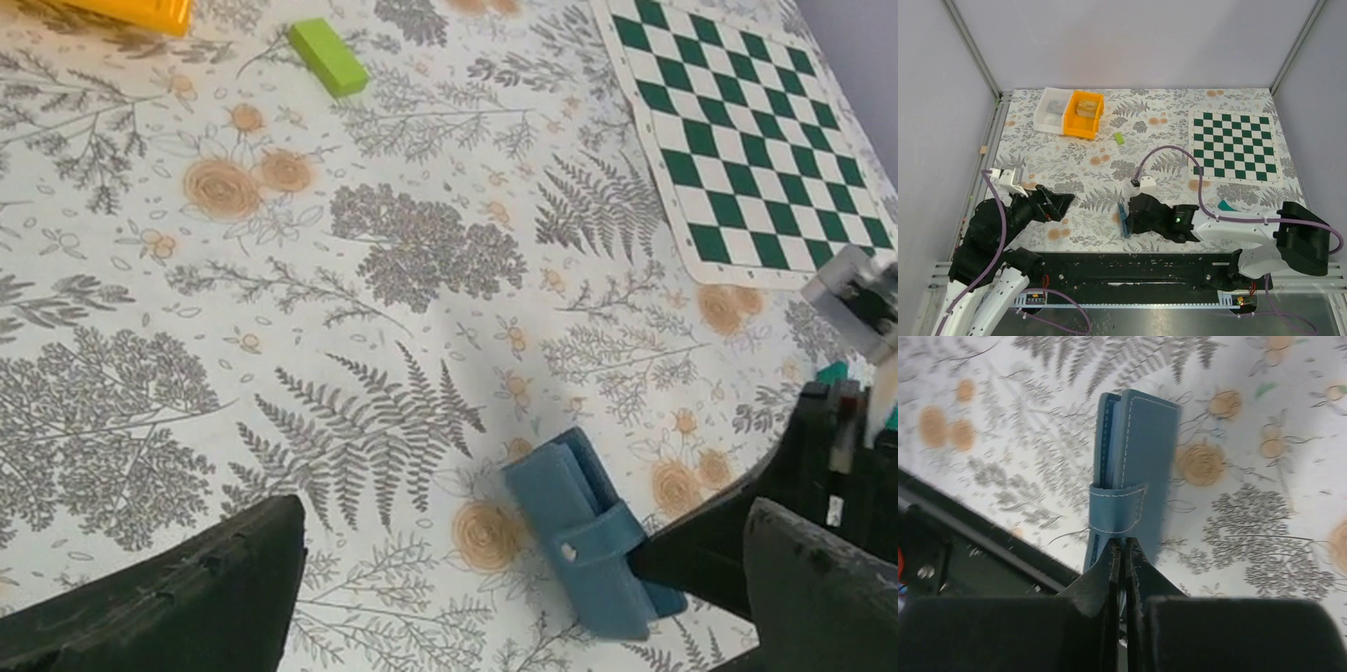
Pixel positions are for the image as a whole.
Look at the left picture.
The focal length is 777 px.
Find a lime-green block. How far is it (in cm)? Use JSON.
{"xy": [324, 56], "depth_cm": 48.1}
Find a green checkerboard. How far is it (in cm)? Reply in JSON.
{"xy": [744, 147], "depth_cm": 71.7}
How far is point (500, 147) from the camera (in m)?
0.55
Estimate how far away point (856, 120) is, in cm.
86.0
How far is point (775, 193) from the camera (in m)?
0.71
